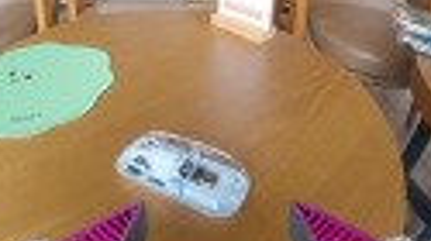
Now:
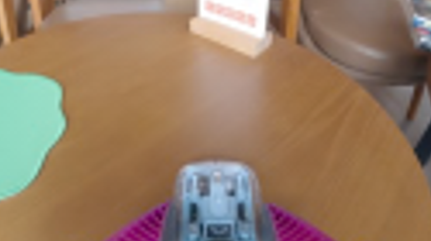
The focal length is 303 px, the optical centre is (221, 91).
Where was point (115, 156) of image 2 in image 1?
[153, 98]
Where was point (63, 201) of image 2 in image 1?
[112, 124]
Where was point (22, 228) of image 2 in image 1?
[76, 141]
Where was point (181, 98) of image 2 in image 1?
[203, 66]
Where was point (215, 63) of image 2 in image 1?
[230, 46]
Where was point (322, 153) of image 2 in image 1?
[306, 105]
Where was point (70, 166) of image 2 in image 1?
[118, 103]
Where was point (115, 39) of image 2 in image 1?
[151, 26]
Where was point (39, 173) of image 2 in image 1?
[93, 107]
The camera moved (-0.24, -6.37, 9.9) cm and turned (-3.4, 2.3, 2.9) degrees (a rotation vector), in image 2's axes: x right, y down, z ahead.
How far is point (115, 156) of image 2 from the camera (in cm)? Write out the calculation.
In image 1: (153, 98)
Lens distortion: too large to triangulate
Depth by eye ≈ 24.2 cm
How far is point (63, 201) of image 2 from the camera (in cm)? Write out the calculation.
In image 1: (112, 124)
Lens distortion: too large to triangulate
Depth by eye ≈ 20.2 cm
